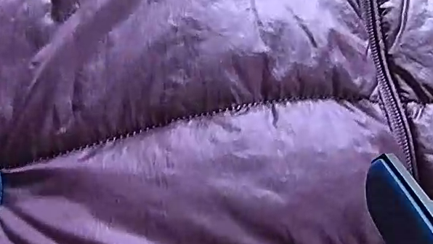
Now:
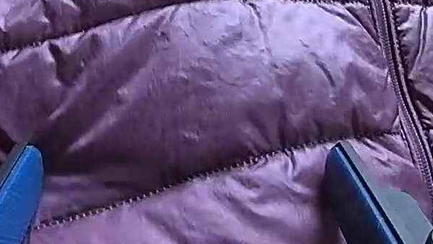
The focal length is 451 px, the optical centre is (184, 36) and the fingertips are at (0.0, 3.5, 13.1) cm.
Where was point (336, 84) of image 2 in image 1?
[317, 46]
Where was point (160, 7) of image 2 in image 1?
out of view
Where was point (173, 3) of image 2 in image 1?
out of view
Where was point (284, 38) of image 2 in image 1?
[269, 0]
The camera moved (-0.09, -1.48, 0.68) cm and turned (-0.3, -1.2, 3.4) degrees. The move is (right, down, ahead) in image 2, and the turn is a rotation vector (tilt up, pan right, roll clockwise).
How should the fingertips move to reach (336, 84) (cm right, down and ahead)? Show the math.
In image 1: (317, 46)
Lens distortion: small
Without the rotation = (317, 46) rotated by (0.3, 1.2, -3.4) degrees = (328, 35)
Disparity in y = 35 − 84 = -49 px
Pixels from centre = 35 − 36 = -1 px
Depth = (focal length × move down − pixels from centre × move ahead) / disparity = (451 × (-1.48) − (-1) × 0.68) / (-49) = (-667.48 − (-0.68)) / (-49) = -666.8 / (-49) = 13.6 cm
Right of the camera ≈ 4.8 cm
Down from the camera ≈ 1.5 cm
From the fingertips = (right, down, depth) − fingertips = (4.8, 1.5, 13.6) − (0.0, 3.5, 13.1) = (4.8, -2.0, 0.5) cm
Between the fingers? maybe
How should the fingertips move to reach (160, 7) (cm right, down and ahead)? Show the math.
In image 1: out of view, so can't triangulate
Estimated depth ≈ 13.6 cm
Right of the camera = (x − centre x) × depth / focal length = (160 − 184) × 13.6 / 451 = -0.7 cm
Down from the camera = (y − centre y) × depth / focal length = (7 − 36) × 13.6 / 451 = -0.9 cm
From the fingertips = (right, down, depth) − fingertips = (-0.7, -0.9, 13.6) − (0.0, 3.5, 13.1) = (-0.7, -4.4, 0.5) cm
Between the fingers? no
